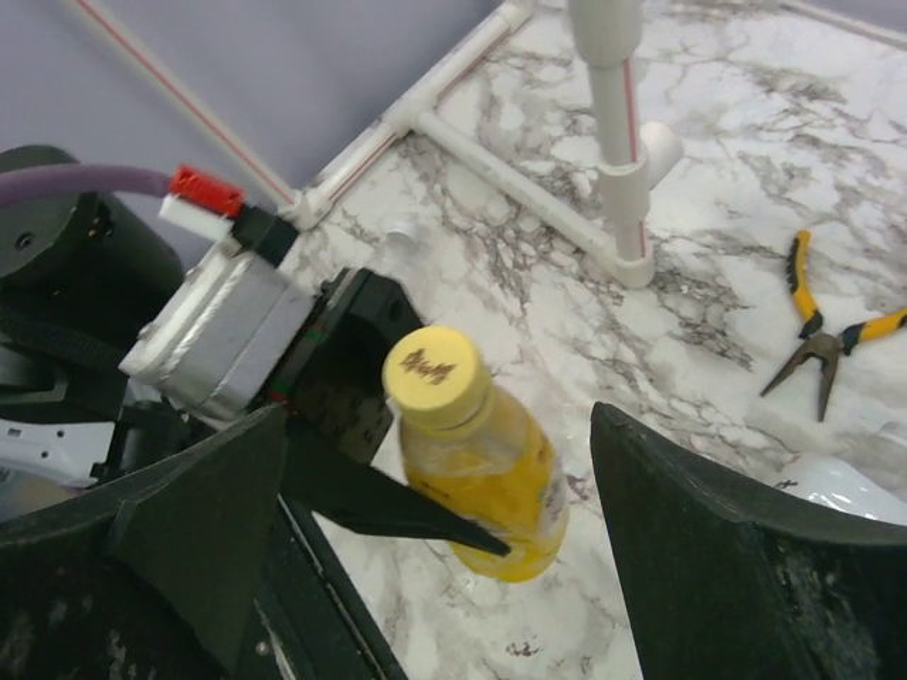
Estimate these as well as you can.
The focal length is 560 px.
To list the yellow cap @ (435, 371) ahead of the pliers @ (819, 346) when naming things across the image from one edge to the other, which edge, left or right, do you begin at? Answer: left
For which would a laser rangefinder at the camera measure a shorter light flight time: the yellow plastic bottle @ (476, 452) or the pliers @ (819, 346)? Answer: the yellow plastic bottle
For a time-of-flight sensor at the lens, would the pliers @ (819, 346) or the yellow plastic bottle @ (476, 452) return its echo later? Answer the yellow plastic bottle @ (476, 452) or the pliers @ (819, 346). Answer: the pliers
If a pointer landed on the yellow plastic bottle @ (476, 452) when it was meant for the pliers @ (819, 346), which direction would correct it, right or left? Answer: right
